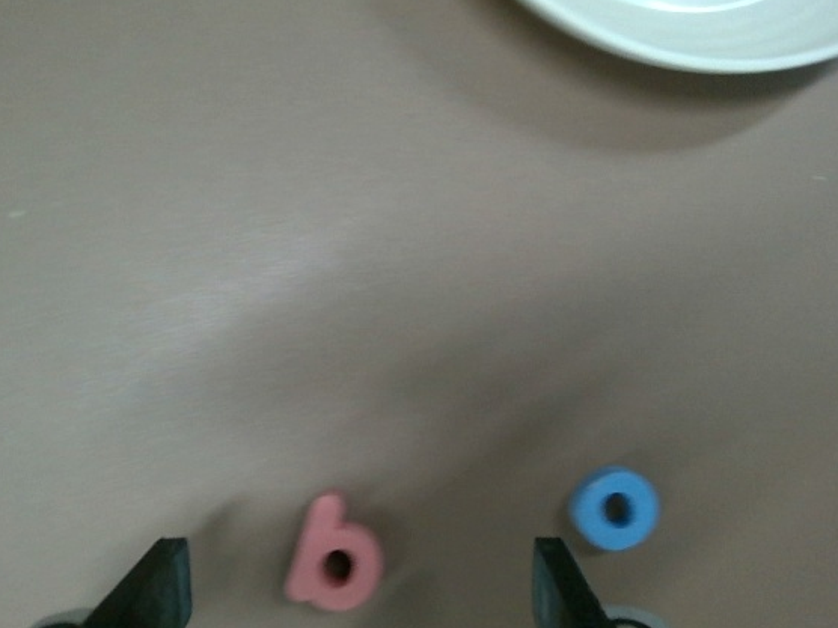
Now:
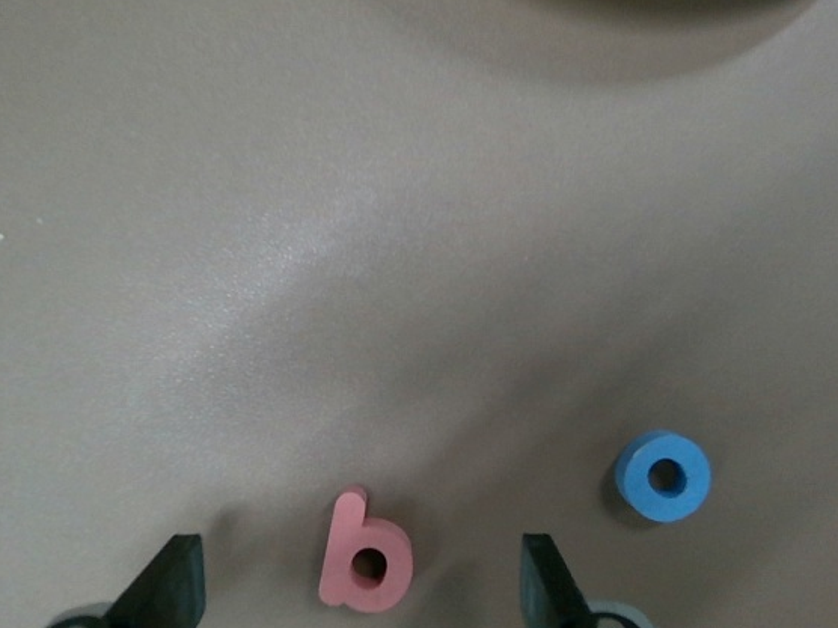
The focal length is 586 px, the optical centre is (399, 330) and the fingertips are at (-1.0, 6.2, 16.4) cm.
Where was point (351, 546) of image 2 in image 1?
[324, 546]
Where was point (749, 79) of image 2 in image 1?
[726, 162]
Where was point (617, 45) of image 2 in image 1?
[617, 117]
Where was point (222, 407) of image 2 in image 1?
[214, 402]
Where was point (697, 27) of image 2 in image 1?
[687, 112]
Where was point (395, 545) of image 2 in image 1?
[367, 549]
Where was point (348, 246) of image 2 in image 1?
[352, 264]
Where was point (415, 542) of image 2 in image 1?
[385, 548]
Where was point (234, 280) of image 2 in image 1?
[239, 284]
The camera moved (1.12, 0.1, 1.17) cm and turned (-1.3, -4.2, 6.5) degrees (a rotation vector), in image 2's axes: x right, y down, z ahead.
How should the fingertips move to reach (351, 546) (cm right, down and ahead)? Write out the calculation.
Match in image 1: (324, 546)
Lens distortion: small
Without the rotation = (324, 546) rotated by (1.3, 4.2, -6.5) degrees = (391, 535)
Disparity in x = 391 - 351 = 40 px
Pixels from centre = 391 - 399 = -8 px
Depth = (focal length * move right - pixels from centre * move ahead) / disparity = (586 * 1.12 - (-8) * 1.17) / 40 = (656.32 - (-9.36)) / 40 = 665.68 / 40 = 16.6 cm
Right of the camera = (x - centre x) * depth / focal length = (351 - 399) * 16.6 / 586 = -1.4 cm
Down from the camera = (y - centre y) * depth / focal length = (546 - 330) * 16.6 / 586 = 6.1 cm
From the fingertips = (right, down, depth) - fingertips = (-1.4, 6.1, 16.6) - (-1.0, 6.2, 16.4) = (-0.4, -0.1, 0.2) cm
Between the fingers? yes
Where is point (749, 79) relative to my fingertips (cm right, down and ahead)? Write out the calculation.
Match in image 1: (726, 162)
Lens distortion: small
Without the rotation = (726, 162) rotated by (1.3, 4.2, -6.5) degrees = (764, 99)
Disparity in y = 99 - 79 = 20 px
Pixels from centre = 99 - 330 = -231 px
Depth = (focal length * move down - pixels from centre * move ahead) / disparity = (586 * 0.1 - (-231) * 1.17) / 20 = (58.6 - (-270.27)) / 20 = 328.87 / 20 = 16.4 cm
Right of the camera = (x - centre x) * depth / focal length = (749 - 399) * 16.4 / 586 = 9.8 cm
Down from the camera = (y - centre y) * depth / focal length = (79 - 330) * 16.4 / 586 = -7.0 cm
From the fingertips = (right, down, depth) - fingertips = (9.8, -7.0, 16.4) - (-1.0, 6.2, 16.4) = (10.8, -13.2, 0.0) cm
Between the fingers? no
